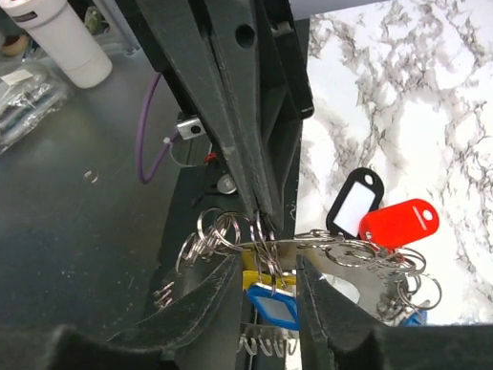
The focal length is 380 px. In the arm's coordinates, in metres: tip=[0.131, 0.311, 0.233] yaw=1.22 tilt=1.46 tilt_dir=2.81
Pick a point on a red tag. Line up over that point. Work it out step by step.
Red tag: pixel (392, 227)
Where the gripper would land: (278, 281)
Error right in the picture ≈ 0.053 m
Error up in the picture ≈ 0.028 m
Picture right, in the arm's axes = (cos(yaw), sin(yaw)) = (cos(1.22), sin(1.22)) = (0.344, 0.939)
Picture up, in the arm's axes = (-sin(yaw), cos(yaw)) = (-0.939, 0.344)
Move = error right · picture right + error up · picture up = 0.053 · (0.344, 0.939) + 0.028 · (-0.939, 0.344) = (-0.008, 0.059) m
New position = tip + move = (0.131, 0.311) + (-0.008, 0.059) = (0.123, 0.370) m
Length of the move = √((-0.008)² + 0.059²) = 0.060 m
Lined up before the move (within 0.02 m)? 0.060 ≥ 0.02, so no
